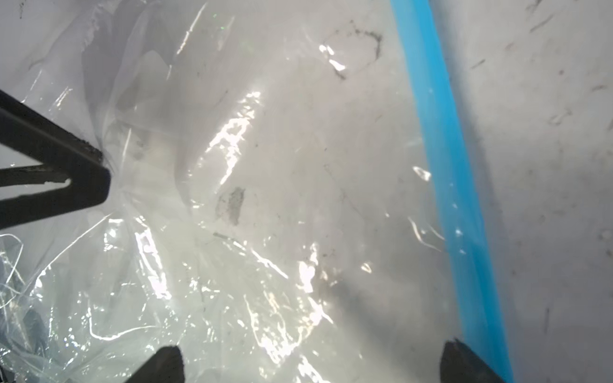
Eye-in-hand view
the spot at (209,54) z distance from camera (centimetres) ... 16.0
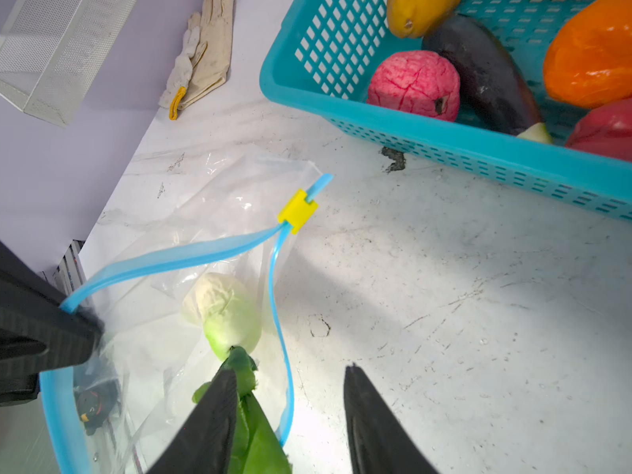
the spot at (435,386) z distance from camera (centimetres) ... 20.9
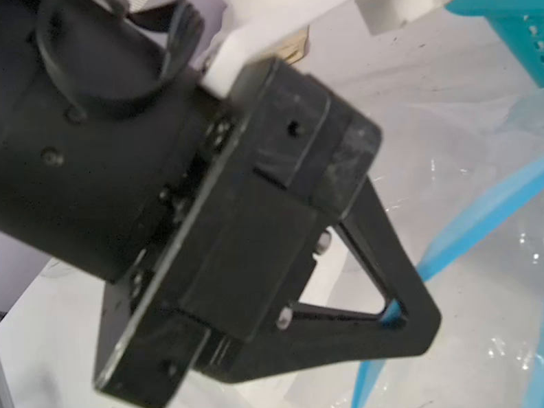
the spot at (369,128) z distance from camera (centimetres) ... 9.0
